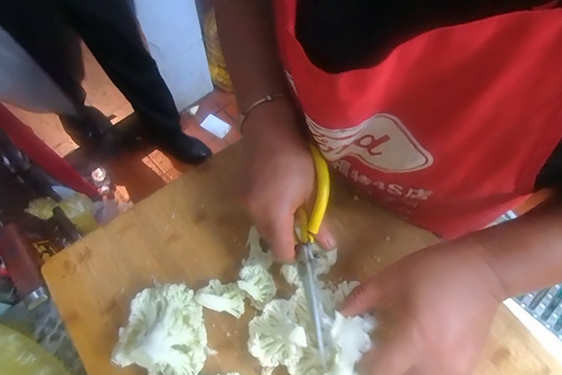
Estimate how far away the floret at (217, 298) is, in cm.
33.0
